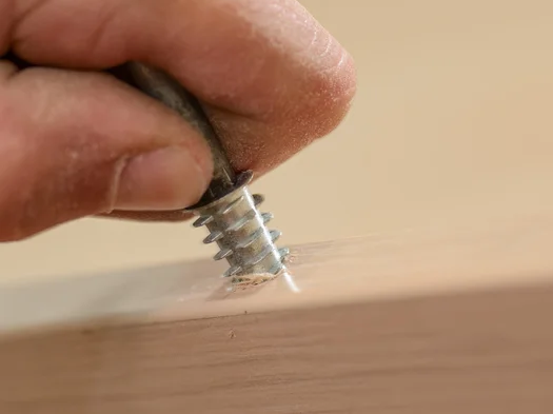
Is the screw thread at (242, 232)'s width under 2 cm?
Yes
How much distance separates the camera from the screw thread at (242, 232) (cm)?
17.0 cm
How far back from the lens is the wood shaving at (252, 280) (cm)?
16.5 cm
